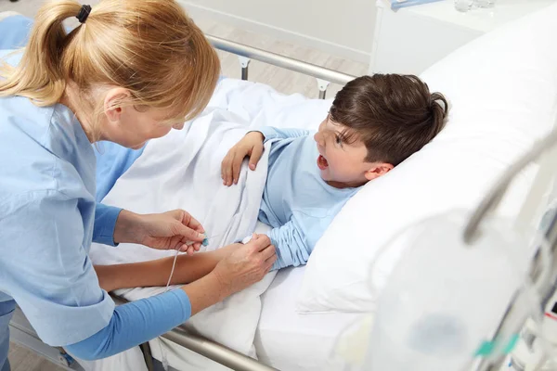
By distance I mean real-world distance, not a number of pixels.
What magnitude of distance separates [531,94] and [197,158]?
84 cm

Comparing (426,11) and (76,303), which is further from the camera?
(426,11)

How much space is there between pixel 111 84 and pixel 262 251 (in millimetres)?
512

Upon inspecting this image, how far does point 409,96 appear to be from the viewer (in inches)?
46.4

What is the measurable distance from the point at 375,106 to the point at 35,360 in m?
1.31

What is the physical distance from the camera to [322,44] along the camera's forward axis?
285 cm

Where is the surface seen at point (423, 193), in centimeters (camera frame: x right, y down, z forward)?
(27, 1, 97)

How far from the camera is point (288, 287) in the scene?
120cm

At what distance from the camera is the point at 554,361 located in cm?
48

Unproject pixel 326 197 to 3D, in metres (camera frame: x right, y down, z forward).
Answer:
(0.12, 0.03, 1.28)

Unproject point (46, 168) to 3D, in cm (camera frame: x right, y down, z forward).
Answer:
(-38, -3, 85)

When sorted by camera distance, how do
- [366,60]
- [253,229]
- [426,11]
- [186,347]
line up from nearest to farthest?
1. [186,347]
2. [253,229]
3. [426,11]
4. [366,60]

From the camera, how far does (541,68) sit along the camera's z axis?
4.00ft

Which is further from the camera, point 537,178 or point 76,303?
point 76,303

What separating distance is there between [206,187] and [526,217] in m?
0.97

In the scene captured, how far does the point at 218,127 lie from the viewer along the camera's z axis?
4.97 ft

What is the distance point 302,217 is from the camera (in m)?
1.26

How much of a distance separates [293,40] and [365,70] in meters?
0.45

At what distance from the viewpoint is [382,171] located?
1.20 meters

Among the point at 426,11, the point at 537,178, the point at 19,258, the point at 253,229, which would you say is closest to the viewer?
the point at 537,178

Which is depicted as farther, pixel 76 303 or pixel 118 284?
pixel 118 284

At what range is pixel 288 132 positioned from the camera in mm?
1495

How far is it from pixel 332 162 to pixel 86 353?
2.16 ft
